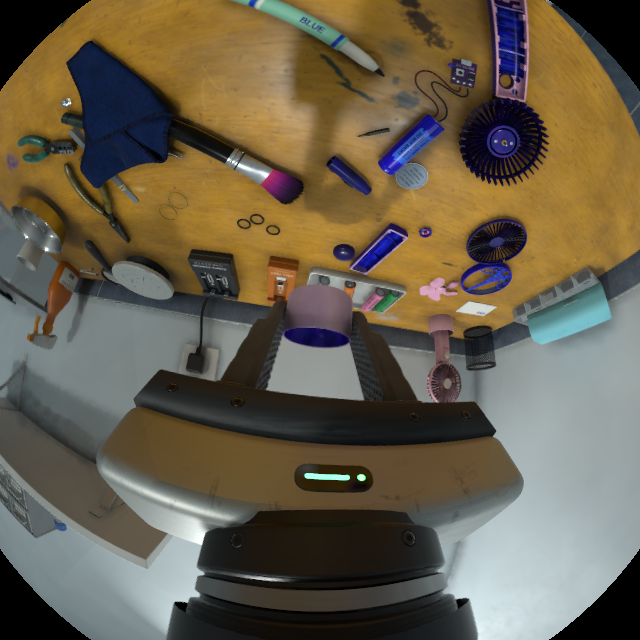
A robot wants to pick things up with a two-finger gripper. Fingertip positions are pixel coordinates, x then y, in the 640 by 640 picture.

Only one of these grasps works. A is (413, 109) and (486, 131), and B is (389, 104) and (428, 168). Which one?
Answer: B

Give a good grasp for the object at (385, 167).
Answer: [[389, 128], [423, 155]]

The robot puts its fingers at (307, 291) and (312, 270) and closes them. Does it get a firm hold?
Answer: No

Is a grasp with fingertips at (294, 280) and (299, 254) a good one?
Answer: Yes

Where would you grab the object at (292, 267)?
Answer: [[262, 264], [304, 271]]

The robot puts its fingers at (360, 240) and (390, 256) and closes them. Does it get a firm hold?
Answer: Yes

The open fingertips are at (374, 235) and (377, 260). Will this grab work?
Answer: No

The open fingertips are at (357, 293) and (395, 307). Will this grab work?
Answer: Yes

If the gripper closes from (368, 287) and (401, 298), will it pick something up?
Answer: Yes

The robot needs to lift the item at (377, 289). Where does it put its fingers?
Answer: [[361, 291], [398, 303]]

